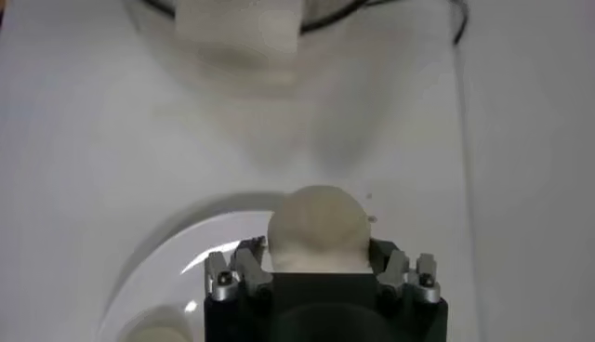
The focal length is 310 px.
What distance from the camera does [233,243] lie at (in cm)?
34.4

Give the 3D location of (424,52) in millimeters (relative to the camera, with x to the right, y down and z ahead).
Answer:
(179, -177, 445)

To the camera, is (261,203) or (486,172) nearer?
(261,203)

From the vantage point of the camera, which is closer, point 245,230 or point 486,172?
point 245,230

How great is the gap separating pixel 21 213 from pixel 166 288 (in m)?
0.171

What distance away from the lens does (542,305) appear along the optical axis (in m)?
0.338

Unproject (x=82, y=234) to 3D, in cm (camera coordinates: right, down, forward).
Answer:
(-23.4, 6.4, 32.7)

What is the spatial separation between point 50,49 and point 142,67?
0.101 meters

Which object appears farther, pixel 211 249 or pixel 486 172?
pixel 486 172

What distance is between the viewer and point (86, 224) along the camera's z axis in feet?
1.082

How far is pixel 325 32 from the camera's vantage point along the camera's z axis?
1.384 ft

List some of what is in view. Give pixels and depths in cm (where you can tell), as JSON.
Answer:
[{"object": "bun", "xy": [318, 230]}, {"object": "white desk", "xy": [92, 139], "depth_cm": 34.5}]

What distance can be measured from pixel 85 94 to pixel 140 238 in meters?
0.178

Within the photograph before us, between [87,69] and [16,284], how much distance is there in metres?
0.242

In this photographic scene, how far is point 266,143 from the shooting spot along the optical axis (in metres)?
0.382

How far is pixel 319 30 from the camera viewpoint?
0.411 m

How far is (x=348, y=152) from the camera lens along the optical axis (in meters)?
0.399

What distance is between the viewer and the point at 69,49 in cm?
35.7
